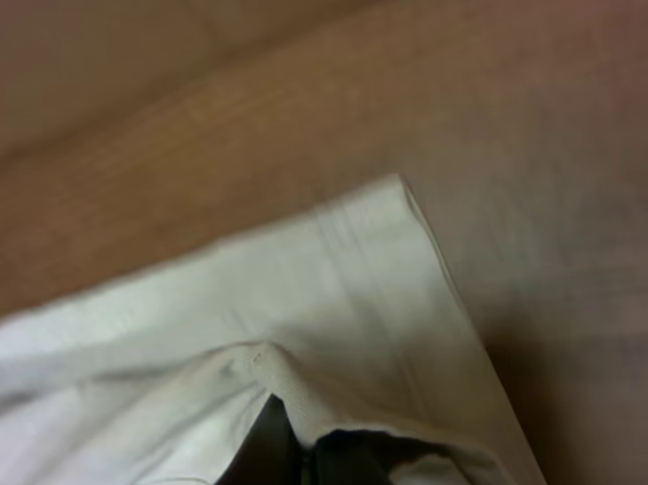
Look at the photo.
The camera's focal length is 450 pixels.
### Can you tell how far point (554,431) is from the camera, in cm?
I'd say 15.5 cm.

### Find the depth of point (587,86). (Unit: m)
Close to 0.172 m.

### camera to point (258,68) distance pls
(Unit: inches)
That's 8.8 in.

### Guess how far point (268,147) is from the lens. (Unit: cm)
Its depth is about 21.3 cm.

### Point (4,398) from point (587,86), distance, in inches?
~12.8 in

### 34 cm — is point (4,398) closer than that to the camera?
yes

